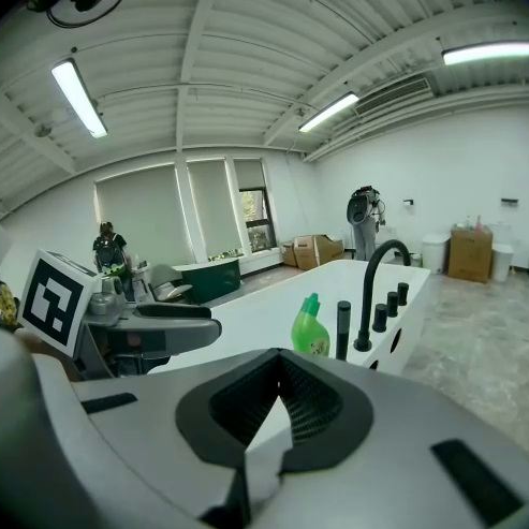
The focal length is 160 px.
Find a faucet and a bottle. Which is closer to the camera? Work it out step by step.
Faucet: pixel (367, 298), depth ≈ 36.1 cm
Bottle: pixel (309, 328), depth ≈ 25.9 cm
Depths: 25.9 < 36.1
Answer: bottle
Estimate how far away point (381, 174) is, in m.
2.536
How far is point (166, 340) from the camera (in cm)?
11.5
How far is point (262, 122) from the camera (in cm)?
229.1
